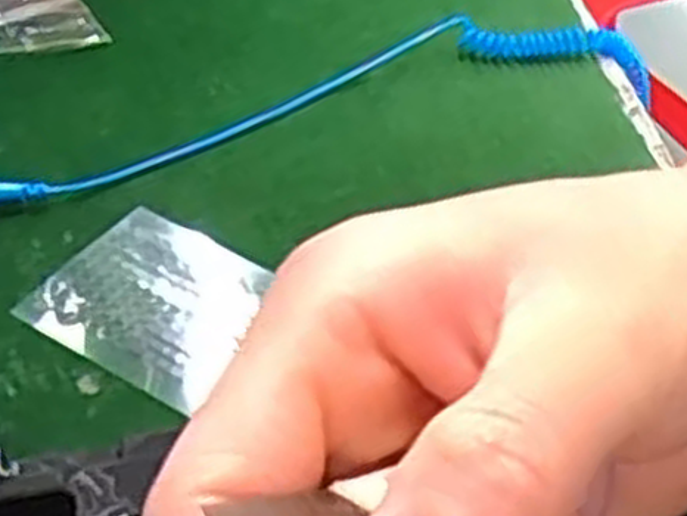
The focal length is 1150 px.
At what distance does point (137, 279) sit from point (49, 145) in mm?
78

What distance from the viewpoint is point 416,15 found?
1.616 feet

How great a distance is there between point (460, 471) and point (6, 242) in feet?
0.869

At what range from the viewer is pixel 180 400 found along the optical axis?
0.336 m

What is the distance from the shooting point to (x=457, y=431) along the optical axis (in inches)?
5.74

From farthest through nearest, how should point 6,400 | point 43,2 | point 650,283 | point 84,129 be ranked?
point 43,2 → point 84,129 → point 6,400 → point 650,283

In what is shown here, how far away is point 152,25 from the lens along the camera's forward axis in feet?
1.550

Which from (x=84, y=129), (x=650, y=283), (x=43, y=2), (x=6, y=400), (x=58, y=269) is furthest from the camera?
(x=43, y=2)

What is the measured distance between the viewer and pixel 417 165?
16.32 inches

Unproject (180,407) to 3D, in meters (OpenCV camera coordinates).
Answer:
(-0.047, 0.043, 0.336)

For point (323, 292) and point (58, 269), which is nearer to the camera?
point (323, 292)

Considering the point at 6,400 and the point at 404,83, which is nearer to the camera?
the point at 6,400

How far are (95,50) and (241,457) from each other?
1.080 feet

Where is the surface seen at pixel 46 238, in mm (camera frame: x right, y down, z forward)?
(-97, -7, 374)

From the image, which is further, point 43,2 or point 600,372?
point 43,2

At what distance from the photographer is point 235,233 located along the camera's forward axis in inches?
15.03

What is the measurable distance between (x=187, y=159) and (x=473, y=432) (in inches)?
10.93

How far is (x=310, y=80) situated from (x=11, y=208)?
0.126 meters

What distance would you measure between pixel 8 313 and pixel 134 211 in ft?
0.185

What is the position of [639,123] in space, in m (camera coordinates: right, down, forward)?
(0.113, -0.052, 0.438)

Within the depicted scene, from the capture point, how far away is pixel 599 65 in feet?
1.526

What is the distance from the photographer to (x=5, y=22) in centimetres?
44.6

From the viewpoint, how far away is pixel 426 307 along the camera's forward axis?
16.8cm
